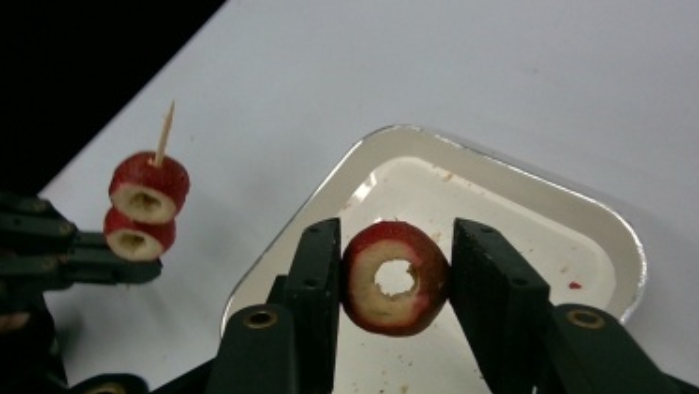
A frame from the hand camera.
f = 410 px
### Please work out how wide the apple slice seen at [392, 314] is. (in mm) Format: JSON
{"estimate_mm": 21}

